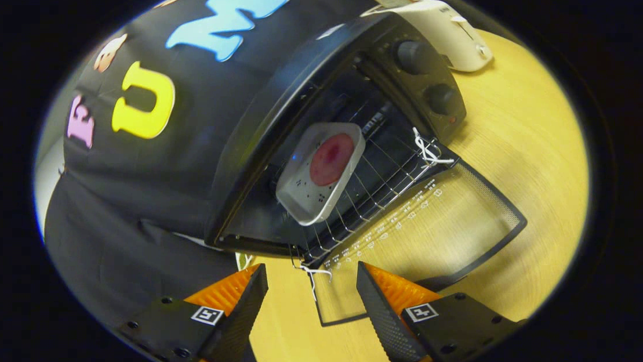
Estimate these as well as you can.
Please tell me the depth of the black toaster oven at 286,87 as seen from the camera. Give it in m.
approximately 0.139 m
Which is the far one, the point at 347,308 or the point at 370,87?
the point at 347,308
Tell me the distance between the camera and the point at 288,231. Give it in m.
approximately 0.296 m
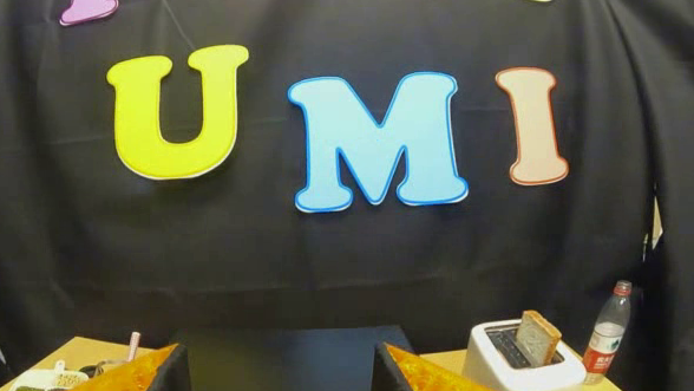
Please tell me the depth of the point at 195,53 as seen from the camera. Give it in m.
approximately 0.715 m
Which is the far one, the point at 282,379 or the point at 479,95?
the point at 479,95
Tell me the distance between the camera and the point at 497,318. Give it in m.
approximately 0.811 m
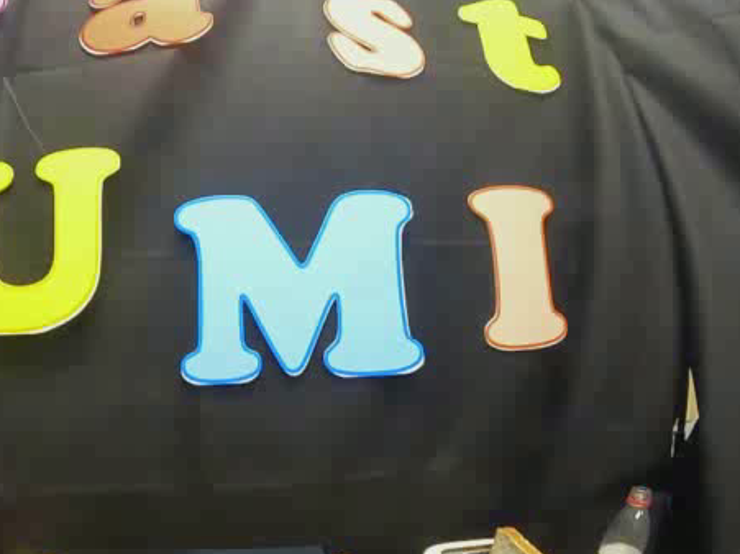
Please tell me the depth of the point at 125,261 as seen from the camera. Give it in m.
approximately 0.689 m
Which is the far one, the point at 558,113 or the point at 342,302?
the point at 558,113
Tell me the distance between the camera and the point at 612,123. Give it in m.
approximately 1.016 m
